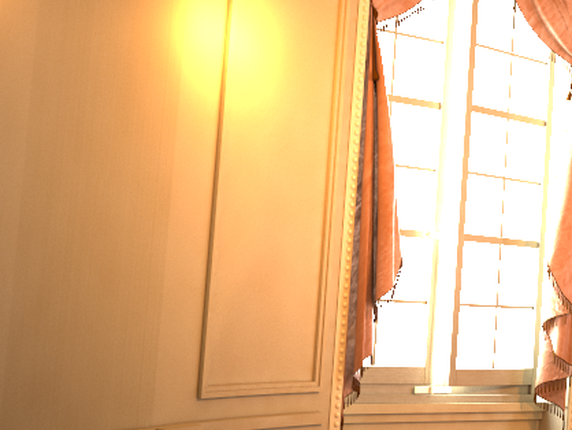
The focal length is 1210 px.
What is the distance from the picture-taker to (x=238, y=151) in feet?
15.6

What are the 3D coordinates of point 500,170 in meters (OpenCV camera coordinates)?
(1.05, -0.22, 5.88)

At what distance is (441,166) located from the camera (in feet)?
18.9

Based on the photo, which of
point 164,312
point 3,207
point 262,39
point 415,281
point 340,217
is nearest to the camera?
point 3,207

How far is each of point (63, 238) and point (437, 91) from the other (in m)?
2.43

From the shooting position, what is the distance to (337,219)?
5.18 meters

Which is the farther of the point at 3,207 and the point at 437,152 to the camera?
the point at 437,152

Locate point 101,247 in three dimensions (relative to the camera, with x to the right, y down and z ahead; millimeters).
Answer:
(-594, 104, 4112)

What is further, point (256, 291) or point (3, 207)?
point (256, 291)

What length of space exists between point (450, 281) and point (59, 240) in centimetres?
232

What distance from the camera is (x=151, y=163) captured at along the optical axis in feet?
14.2

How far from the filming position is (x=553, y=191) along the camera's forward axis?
20.0ft

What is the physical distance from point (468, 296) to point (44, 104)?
104 inches

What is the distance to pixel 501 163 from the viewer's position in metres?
5.89

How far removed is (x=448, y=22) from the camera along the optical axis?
19.0 ft

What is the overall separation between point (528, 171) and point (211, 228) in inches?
80.9

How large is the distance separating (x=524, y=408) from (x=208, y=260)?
84.2 inches

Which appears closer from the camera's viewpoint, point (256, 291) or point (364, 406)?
point (256, 291)

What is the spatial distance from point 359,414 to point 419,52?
1.71m

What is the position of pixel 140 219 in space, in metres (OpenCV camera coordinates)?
(-0.49, 0.02, 4.30)

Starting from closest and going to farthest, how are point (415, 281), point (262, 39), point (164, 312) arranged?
point (164, 312), point (262, 39), point (415, 281)

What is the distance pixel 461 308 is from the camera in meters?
5.72

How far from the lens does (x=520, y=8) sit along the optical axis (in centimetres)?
580
